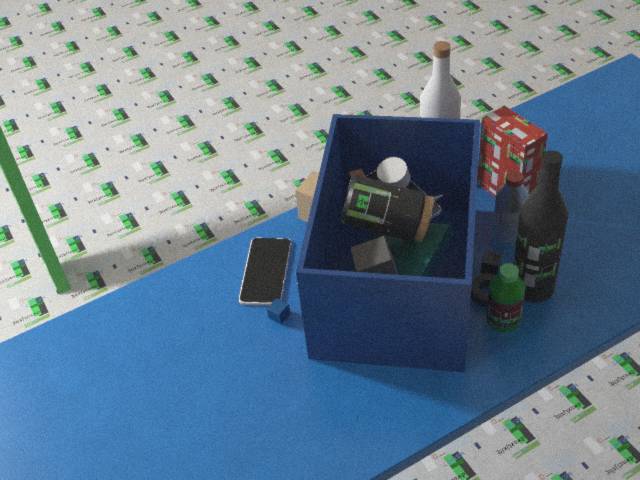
depth to the block at (374, 257) (feet)	4.6
the phone at (265, 271) distance to camera (feet)	5.2
front-most of the bottle at (508, 209), the spot at pixel (439, 308)	spot at pixel (439, 308)
the spot at pixel (113, 349) distance from lens (feet)	4.9
distant one of the spot at pixel (472, 222), the spot at pixel (291, 198)	spot at pixel (291, 198)
